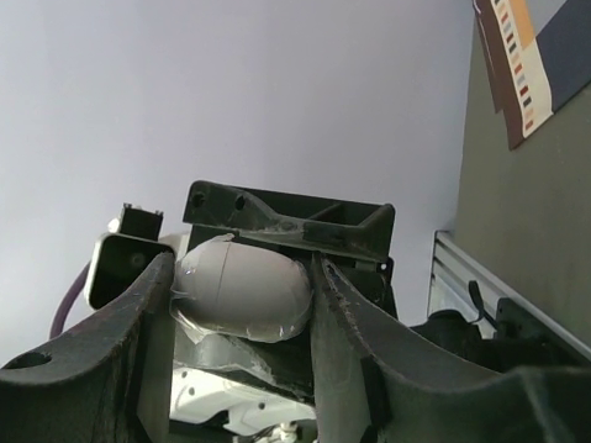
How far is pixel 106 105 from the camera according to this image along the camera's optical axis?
0.670 metres

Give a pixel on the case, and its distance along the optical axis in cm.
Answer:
[241,288], 12.6 cm

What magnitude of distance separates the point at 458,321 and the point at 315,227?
1.169 ft

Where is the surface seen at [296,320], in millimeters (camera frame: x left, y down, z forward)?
(0, 26, 128)

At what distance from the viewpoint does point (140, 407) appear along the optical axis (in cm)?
7.8

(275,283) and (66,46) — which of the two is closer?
(275,283)

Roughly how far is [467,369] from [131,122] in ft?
2.244

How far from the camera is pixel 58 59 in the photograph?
2.113 ft

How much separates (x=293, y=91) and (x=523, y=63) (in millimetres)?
300

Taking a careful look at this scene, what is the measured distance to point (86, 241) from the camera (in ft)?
2.372

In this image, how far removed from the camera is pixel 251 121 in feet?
2.296

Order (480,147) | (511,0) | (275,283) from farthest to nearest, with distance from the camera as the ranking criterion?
1. (480,147)
2. (511,0)
3. (275,283)

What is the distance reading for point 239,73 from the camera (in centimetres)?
67.9

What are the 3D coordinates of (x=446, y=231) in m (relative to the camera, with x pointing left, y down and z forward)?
(-0.234, 0.015, 0.775)

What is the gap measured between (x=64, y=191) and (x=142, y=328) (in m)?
0.689

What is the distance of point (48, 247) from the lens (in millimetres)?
719

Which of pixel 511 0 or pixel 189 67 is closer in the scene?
pixel 511 0

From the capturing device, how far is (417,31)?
691mm
